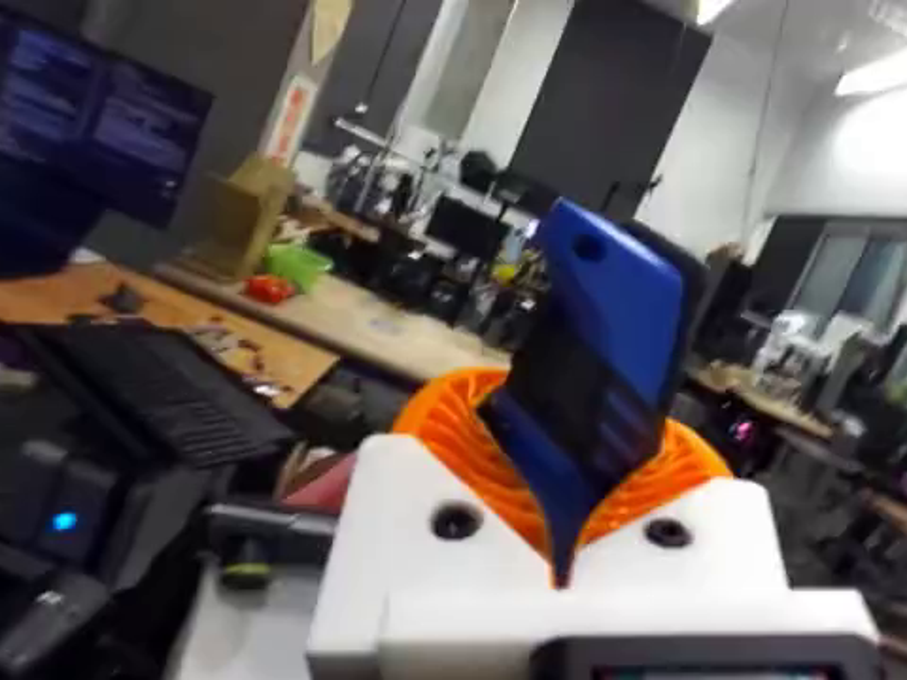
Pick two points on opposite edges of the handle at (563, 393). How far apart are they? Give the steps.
Actual span ≈ 4.0 cm
Edge pixels: (508, 375), (663, 426)
Span in the image = √((663 - 508)² + (426 - 375)²) = 163 px
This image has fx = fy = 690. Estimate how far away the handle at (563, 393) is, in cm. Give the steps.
Distance from the camera = focal length × actual span / span in the image = 690 × 4.0 / 163 = 16.9 cm
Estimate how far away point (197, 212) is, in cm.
221.3
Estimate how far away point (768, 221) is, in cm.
644.9
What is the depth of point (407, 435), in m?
0.164
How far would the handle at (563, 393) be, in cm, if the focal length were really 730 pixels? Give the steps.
Distance from the camera = focal length × actual span / span in the image = 730 × 4.0 / 163 = 17.9 cm
